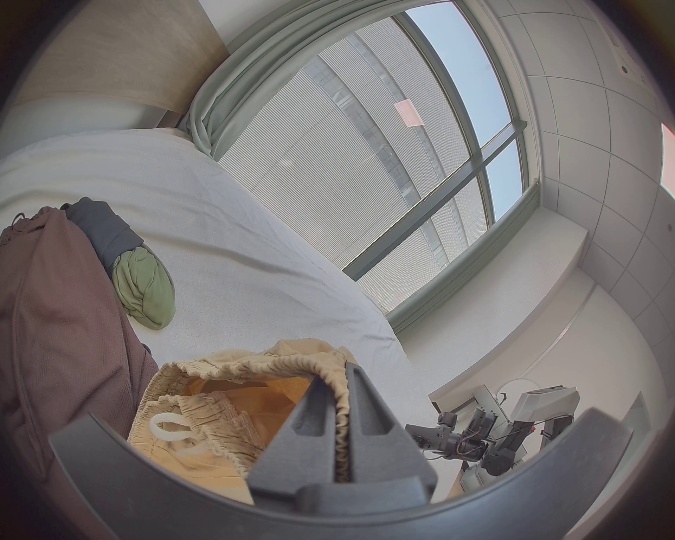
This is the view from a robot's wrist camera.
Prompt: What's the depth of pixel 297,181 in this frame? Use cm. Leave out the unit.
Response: 112.2

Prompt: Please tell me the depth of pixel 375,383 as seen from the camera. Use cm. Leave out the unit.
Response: 59.3

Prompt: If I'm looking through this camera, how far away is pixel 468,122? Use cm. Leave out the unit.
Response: 103.9

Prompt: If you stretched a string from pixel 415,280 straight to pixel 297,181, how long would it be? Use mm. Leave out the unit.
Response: 1440

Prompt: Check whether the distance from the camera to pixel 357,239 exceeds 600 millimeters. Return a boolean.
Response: True

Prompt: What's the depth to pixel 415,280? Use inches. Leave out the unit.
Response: 70.8

